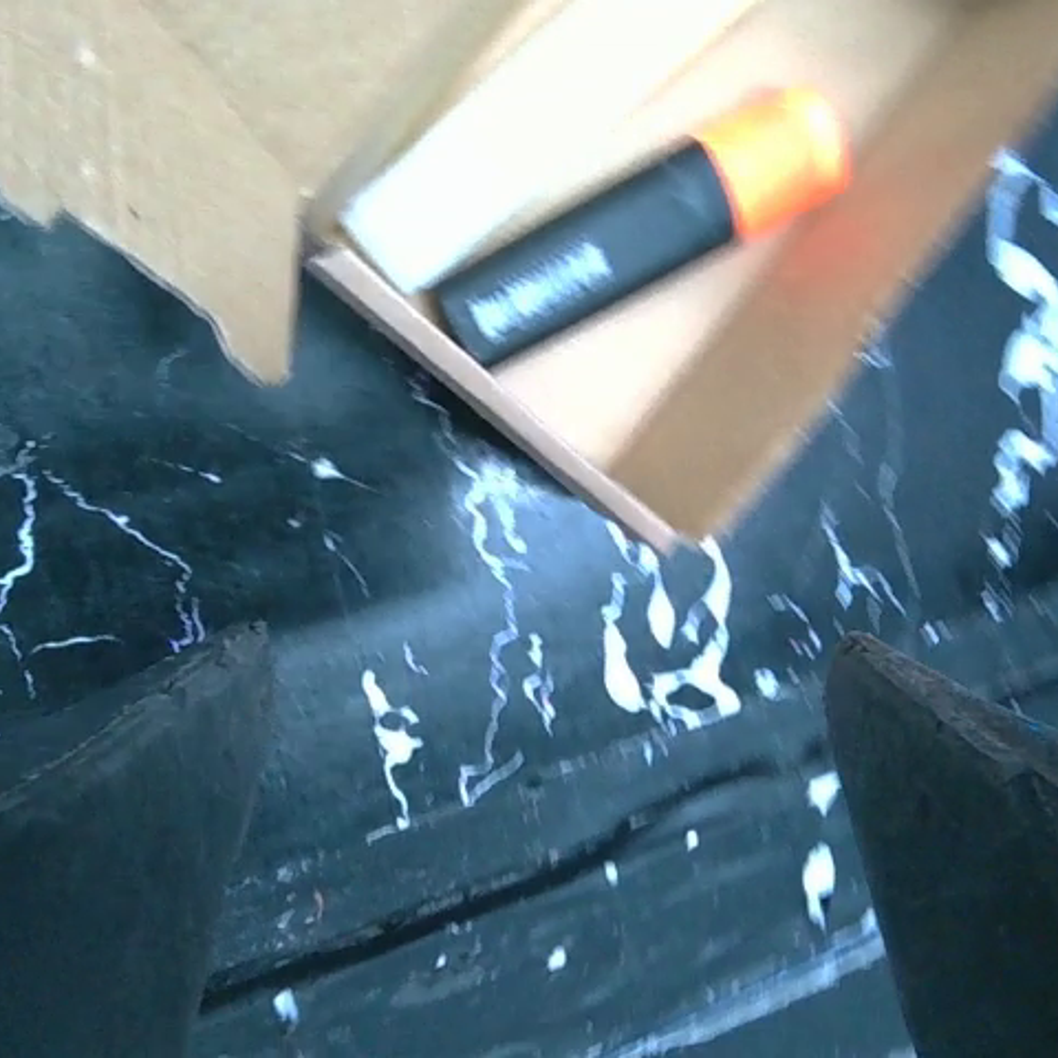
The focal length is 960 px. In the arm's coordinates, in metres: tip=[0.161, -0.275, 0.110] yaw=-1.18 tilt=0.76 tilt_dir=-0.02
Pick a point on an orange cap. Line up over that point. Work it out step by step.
Orange cap: at (776, 148)
Where the gripper would land: (415, 541)
Gap right in the image ≈ 0.085 m
Gap up in the image ≈ 0.094 m
Image right, in the arm's axes = (cos(yaw), sin(yaw)) = (cos(-1.18), sin(-1.18)) = (0.381, -0.925)
Image up, in the arm's axes = (-sin(yaw), cos(yaw)) = (0.925, 0.381)
Move = gap right · image right + gap up · image up = 0.085 · (0.381, -0.925) + 0.094 · (0.925, 0.381) = (0.119, -0.043) m
New position = tip + move = (0.161, -0.275) + (0.119, -0.043) = (0.280, -0.318) m
Distance to move = √(0.119² + (-0.043)²) = 0.127 m
Already lined up (within 0.02 m)? 0.127 ≥ 0.02, so no
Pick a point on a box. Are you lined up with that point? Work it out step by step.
Box: at (713, 364)
Where the gripper would land: (415, 541)
Gap right in the image ≈ 0.074 m
Gap up in the image ≈ 0.043 m
Image right, in the arm's axes = (cos(yaw), sin(yaw)) = (cos(-1.18), sin(-1.18)) = (0.381, -0.925)
Image up, in the arm's axes = (-sin(yaw), cos(yaw)) = (0.925, 0.381)
Move = gap right · image right + gap up · image up = 0.074 · (0.381, -0.925) + 0.043 · (0.925, 0.381) = (0.068, -0.052) m
New position = tip + move = (0.161, -0.275) + (0.068, -0.052) = (0.229, -0.327) m
Distance to move = √(0.068² + (-0.052)²) = 0.086 m
Lined up (within 0.02 m)? 0.086 ≥ 0.02, so no
